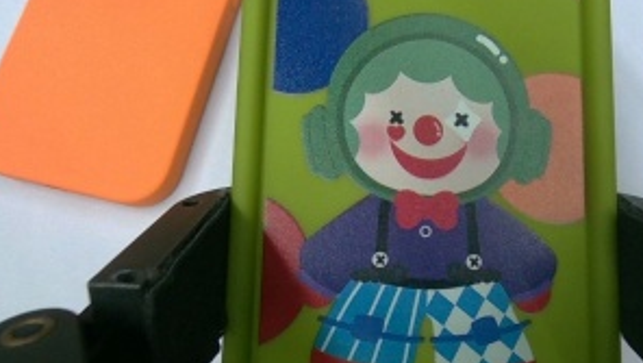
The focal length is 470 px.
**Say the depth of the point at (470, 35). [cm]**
approximately 8.2cm

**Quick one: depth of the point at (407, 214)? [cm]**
approximately 8.0cm

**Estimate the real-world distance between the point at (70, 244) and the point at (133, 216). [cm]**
approximately 2.4cm

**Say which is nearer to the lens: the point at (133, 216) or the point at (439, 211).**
the point at (439, 211)

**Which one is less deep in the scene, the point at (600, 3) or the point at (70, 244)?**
the point at (600, 3)

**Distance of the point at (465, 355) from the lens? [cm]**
approximately 7.6cm

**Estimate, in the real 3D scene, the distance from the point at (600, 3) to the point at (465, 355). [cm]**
approximately 6.6cm

